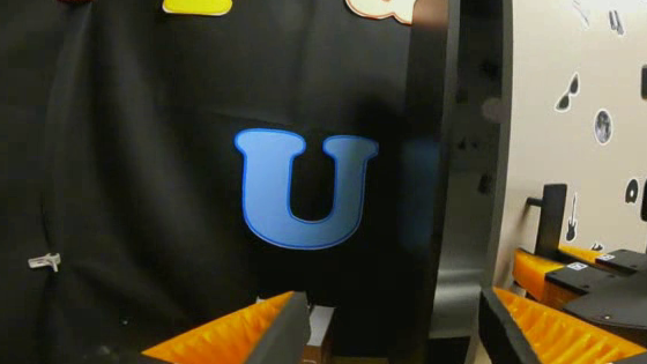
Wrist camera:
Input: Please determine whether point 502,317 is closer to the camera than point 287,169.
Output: Yes
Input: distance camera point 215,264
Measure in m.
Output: 0.836 metres
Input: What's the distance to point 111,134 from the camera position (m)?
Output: 0.744 metres
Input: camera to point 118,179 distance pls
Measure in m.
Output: 0.763 metres
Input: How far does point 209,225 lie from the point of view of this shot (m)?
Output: 0.822 metres
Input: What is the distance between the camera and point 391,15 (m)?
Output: 0.823 metres
